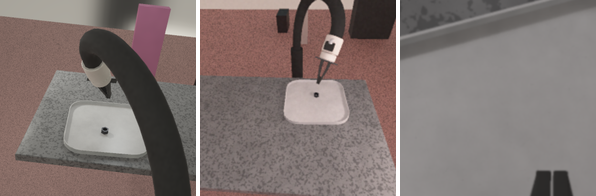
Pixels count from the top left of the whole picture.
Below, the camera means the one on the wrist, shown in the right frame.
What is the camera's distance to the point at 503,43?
31.5cm

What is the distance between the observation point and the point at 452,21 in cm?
31.9

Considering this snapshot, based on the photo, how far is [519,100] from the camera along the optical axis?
0.31 metres

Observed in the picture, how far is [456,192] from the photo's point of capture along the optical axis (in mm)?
295

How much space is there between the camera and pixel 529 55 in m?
0.32

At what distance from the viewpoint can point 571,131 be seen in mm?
306

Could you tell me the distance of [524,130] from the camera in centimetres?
30.5
